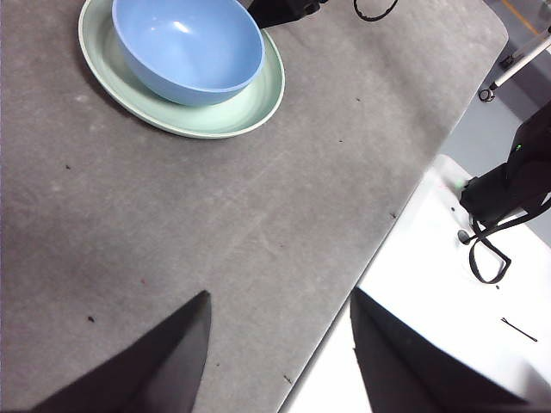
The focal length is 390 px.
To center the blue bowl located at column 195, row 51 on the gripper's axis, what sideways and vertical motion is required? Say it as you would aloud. left by nine centimetres, up by eight centimetres
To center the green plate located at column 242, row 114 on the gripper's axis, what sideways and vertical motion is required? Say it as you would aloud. left by four centimetres, up by two centimetres
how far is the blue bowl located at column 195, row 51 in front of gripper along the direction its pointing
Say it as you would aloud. thirty-four centimetres
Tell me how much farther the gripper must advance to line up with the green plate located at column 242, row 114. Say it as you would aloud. thirty-one centimetres
